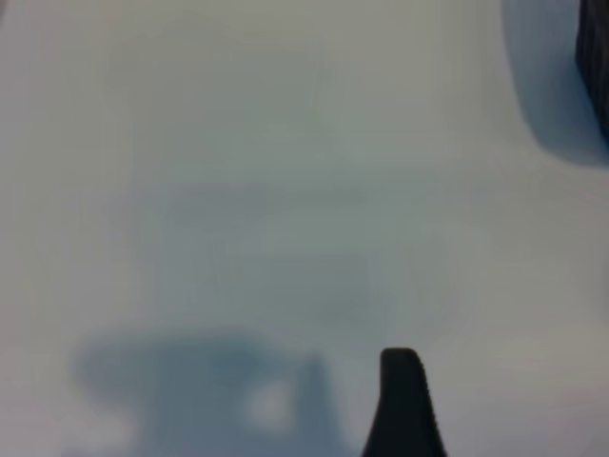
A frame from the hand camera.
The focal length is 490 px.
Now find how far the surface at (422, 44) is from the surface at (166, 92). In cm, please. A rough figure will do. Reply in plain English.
A string stretched from the surface at (166, 92) to the surface at (422, 44) would measure 17 centimeters.

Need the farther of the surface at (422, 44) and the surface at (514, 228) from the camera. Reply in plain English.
Out of the surface at (422, 44) and the surface at (514, 228), the one further from the camera is the surface at (422, 44).

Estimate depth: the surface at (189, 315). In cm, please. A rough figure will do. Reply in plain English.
Relative to the camera, the surface at (189, 315) sits at a depth of 25 centimeters.

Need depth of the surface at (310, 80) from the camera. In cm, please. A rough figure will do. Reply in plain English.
The surface at (310, 80) is at a depth of 32 centimeters.

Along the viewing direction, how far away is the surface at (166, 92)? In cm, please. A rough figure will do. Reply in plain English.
The surface at (166, 92) sits 32 centimeters from the camera.

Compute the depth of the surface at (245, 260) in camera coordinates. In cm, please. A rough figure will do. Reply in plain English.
The distance from the camera to the surface at (245, 260) is 27 centimeters.

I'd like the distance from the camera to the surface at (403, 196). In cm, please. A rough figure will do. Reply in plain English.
The range from the camera to the surface at (403, 196) is 28 centimeters.

